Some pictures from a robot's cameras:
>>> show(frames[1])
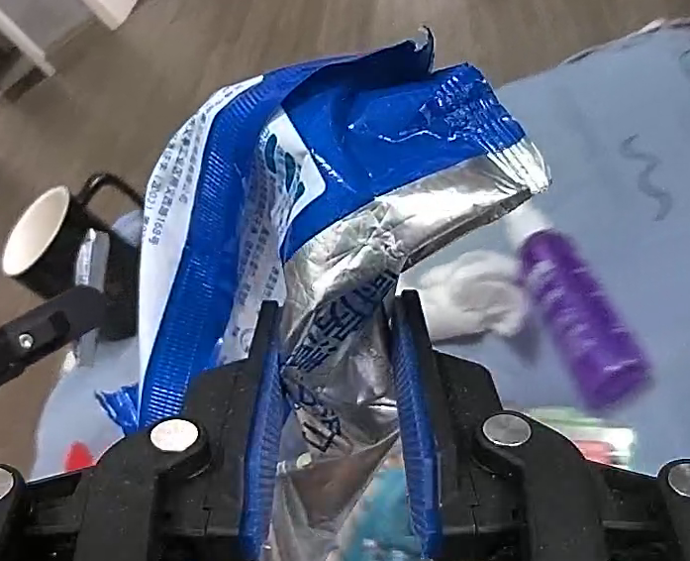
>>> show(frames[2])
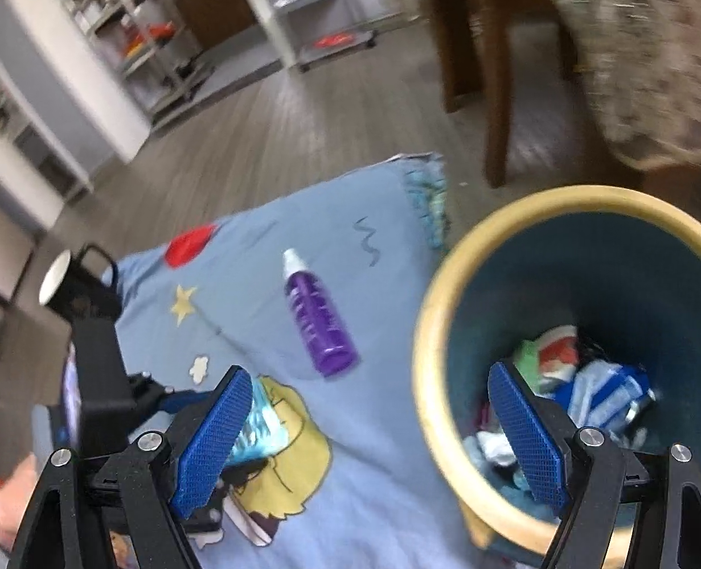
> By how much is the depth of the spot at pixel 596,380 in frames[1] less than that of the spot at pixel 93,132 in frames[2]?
128.4 centimeters.
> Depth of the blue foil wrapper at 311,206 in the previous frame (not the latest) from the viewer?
10.6 centimeters.
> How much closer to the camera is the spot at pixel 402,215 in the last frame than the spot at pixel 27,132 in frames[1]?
160.5 centimeters.
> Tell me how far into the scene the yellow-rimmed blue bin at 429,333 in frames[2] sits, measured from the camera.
21.3 centimeters.
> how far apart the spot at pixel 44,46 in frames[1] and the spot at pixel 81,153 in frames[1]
96.2 centimeters.
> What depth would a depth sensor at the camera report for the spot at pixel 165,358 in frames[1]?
13.3 centimeters.
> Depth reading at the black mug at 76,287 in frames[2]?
35.0 centimeters.
